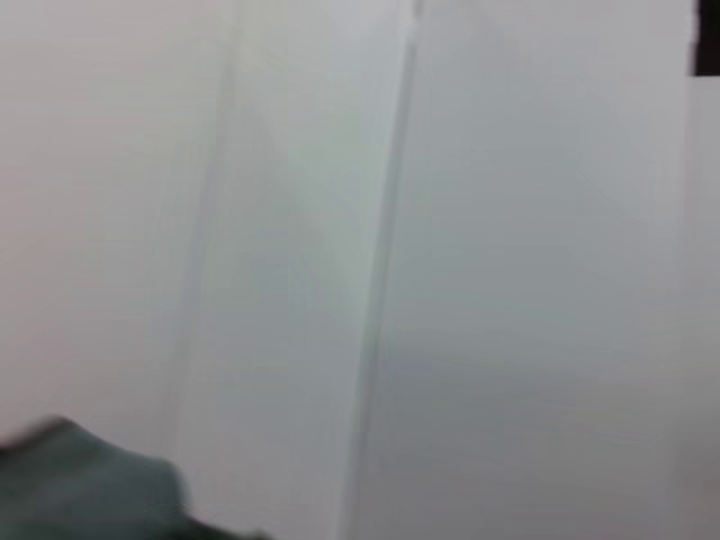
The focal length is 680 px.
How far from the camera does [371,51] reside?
922 mm

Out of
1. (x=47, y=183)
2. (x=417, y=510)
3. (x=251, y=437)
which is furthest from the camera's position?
(x=417, y=510)

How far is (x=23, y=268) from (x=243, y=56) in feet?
1.03

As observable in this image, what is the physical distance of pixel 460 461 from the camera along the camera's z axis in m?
0.87

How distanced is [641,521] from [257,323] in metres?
0.50

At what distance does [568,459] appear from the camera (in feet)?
2.74

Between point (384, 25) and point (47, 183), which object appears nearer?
point (47, 183)

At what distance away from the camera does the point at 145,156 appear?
554 millimetres

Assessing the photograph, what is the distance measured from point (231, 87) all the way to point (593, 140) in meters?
0.52

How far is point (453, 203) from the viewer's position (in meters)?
0.96

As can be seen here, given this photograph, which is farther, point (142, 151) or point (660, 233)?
point (660, 233)

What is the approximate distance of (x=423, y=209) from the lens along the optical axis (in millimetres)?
971

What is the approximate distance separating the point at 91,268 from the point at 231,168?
0.19 m

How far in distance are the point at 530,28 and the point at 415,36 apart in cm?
16.8

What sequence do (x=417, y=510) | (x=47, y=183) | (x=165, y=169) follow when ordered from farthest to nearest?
(x=417, y=510)
(x=165, y=169)
(x=47, y=183)

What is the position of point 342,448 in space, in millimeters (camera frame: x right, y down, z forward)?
(-13, 220, 864)

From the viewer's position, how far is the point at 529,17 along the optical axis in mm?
1001

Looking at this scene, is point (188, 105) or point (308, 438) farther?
point (308, 438)

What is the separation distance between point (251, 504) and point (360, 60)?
56.1 centimetres

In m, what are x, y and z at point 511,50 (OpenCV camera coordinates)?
(0.229, -0.323, 0.996)

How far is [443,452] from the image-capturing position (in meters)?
0.88

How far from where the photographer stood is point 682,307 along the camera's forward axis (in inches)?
33.56

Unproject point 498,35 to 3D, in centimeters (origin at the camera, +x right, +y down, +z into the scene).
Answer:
(21.3, -34.8, 100.8)
